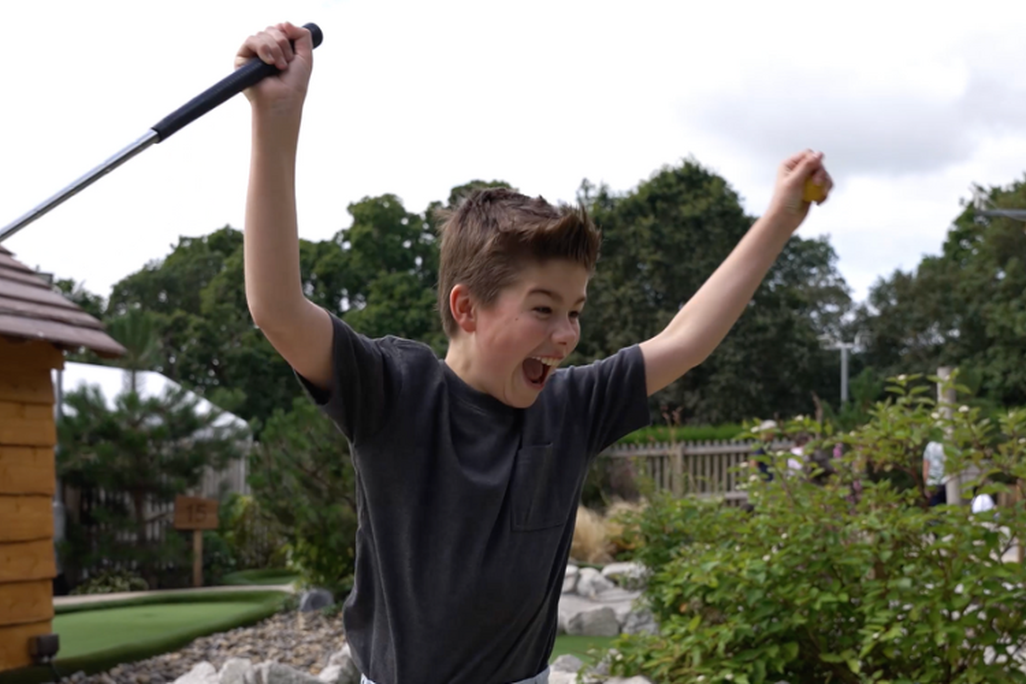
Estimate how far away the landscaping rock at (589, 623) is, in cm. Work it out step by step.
Edges: (564, 625), (620, 627)
True span ~ 36.2 cm
Span in pixels = sqrt((620 - 564)**2 + (627 - 625)**2) = 56 px
Focal length ~ 1210 px
Depth = focal length * true span / span in pixels = 1210 * 36.2 / 56 = 782.2 cm
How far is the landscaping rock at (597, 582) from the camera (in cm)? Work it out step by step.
Edges: (575, 586), (615, 586)
True span ~ 30.5 cm
Span in pixels = 615 - 575 = 40 px
Depth = focal length * true span / span in pixels = 1210 * 30.5 / 40 = 922.6 cm
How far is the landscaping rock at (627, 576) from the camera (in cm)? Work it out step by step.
Edges: (601, 570), (647, 577)
True span ~ 34.4 cm
Span in pixels = sqrt((647 - 601)**2 + (577 - 570)**2) = 47 px
Depth = focal length * true span / span in pixels = 1210 * 34.4 / 47 = 885.6 cm
